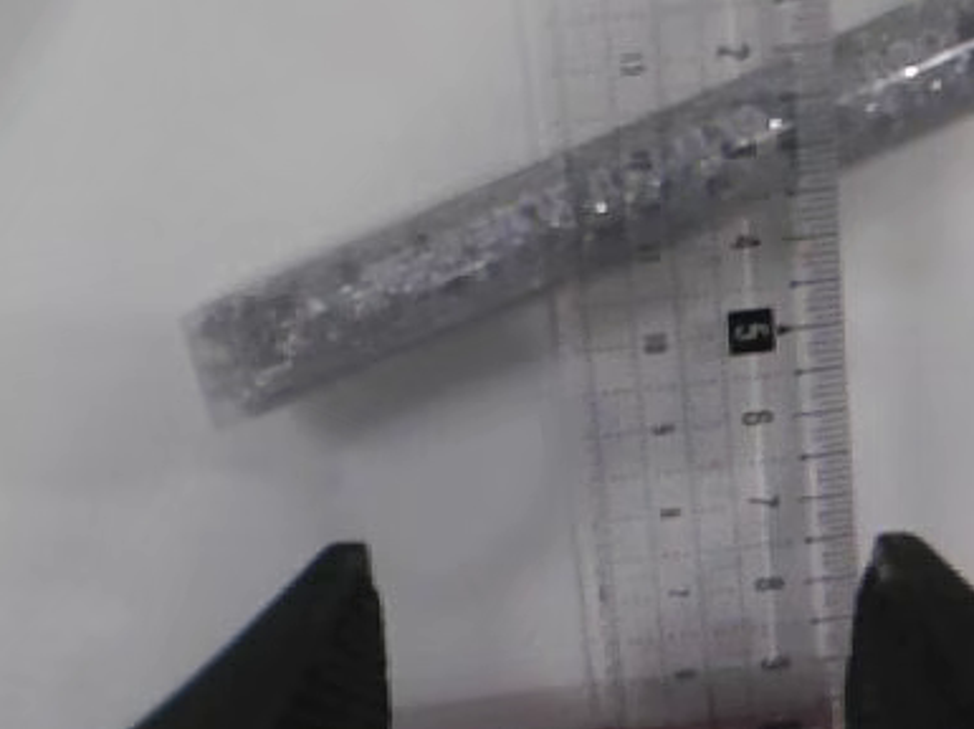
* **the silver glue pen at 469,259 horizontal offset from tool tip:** Left: 1.5 cm
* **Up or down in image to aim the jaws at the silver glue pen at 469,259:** Up
